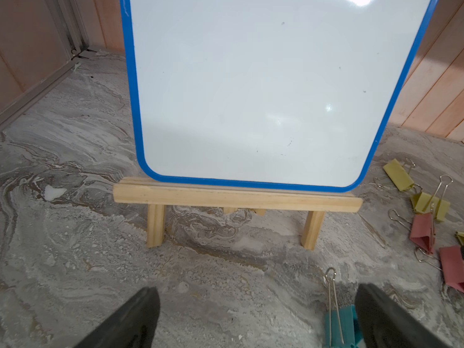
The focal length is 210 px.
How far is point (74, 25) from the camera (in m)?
0.40
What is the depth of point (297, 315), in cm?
21.4
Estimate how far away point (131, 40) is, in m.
0.14
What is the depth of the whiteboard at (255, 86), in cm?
16.1
